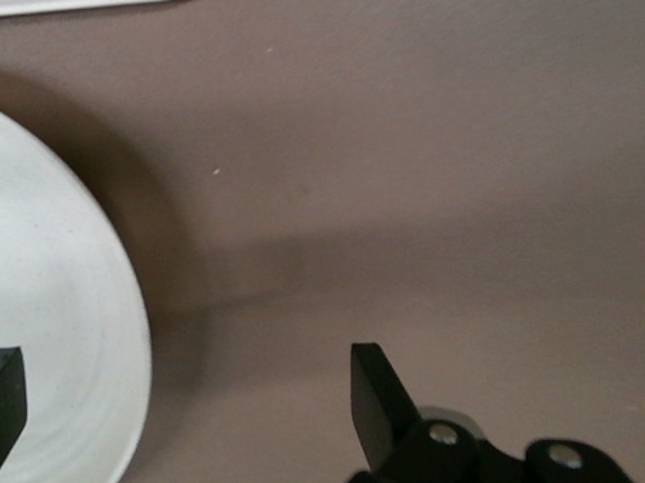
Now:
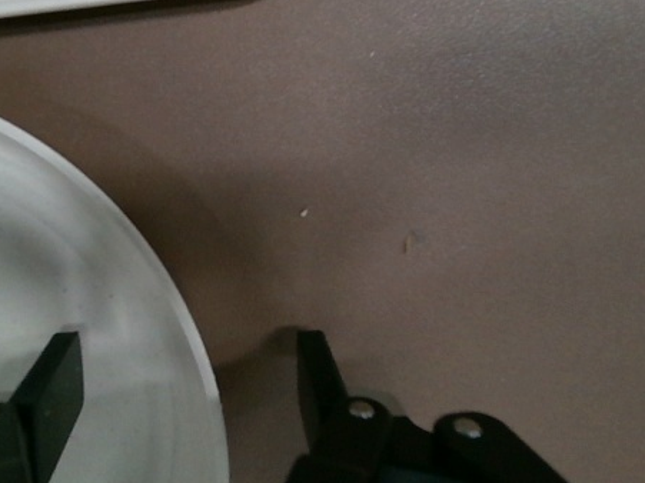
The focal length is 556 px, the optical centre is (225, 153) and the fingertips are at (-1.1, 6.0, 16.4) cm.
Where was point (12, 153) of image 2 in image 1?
out of view
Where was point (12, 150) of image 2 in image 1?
out of view
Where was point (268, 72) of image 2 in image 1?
[189, 61]
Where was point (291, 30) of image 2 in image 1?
[207, 29]
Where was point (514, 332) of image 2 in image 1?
[372, 263]
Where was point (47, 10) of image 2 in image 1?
[15, 12]
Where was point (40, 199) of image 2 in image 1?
[14, 159]
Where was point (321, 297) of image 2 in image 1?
[233, 239]
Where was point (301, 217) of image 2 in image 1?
[214, 174]
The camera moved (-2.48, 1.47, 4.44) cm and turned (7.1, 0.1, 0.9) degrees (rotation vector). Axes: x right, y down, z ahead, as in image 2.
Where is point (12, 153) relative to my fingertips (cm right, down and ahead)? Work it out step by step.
Match in image 1: out of view, so can't triangulate
Depth by eye ≈ 14.8 cm
Right of the camera = (x - centre x) · depth / focal length = (12 - 225) · 14.8 / 556 = -5.7 cm
Down from the camera = (y - centre y) · depth / focal length = (153 - 153) · 14.8 / 556 = 0.0 cm
From the fingertips = (right, down, depth) - fingertips = (-5.7, 0.0, 14.8) - (-1.1, 6.0, 16.4) = (-4.6, -6.0, -1.6) cm
Between the fingers? no
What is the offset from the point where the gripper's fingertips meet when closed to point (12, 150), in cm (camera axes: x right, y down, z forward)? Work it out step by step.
Match in image 1: out of view, so can't triangulate
Depth by eye ≈ 14.6 cm
Right of the camera = (x - centre x) · depth / focal length = (12 - 225) · 14.6 / 556 = -5.6 cm
Down from the camera = (y - centre y) · depth / focal length = (150 - 153) · 14.6 / 556 = -0.1 cm
From the fingertips = (right, down, depth) - fingertips = (-5.6, -0.1, 14.6) - (-1.1, 6.0, 16.4) = (-4.5, -6.1, -1.8) cm
Between the fingers? no
